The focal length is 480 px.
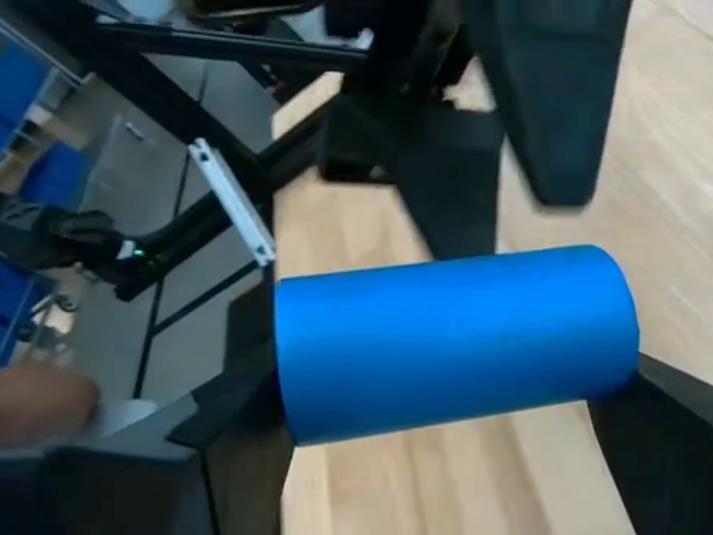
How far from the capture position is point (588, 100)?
0.093 meters

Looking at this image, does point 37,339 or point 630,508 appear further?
point 37,339

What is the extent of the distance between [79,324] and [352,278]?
3.552m

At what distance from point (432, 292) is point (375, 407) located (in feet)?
0.073

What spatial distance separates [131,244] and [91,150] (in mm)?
3546

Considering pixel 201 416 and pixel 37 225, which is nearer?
pixel 201 416

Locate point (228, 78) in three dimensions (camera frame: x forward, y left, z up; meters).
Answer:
(3.468, 0.886, 1.322)

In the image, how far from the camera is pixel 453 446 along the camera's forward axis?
0.291 meters

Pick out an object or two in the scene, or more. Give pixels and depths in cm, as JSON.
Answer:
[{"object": "blue cylinder", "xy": [453, 342], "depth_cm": 8.0}]

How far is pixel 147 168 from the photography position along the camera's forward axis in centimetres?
355.2

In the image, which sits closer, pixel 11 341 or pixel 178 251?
pixel 178 251

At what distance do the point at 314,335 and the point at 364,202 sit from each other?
0.403m

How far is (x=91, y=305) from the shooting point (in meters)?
3.209

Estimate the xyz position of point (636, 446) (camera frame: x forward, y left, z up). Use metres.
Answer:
(0.078, -0.048, -0.031)

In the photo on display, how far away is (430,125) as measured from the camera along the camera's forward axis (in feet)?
0.541

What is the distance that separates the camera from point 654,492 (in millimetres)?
74

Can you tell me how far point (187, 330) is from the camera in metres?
2.325

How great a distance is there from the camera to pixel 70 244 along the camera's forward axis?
0.602m
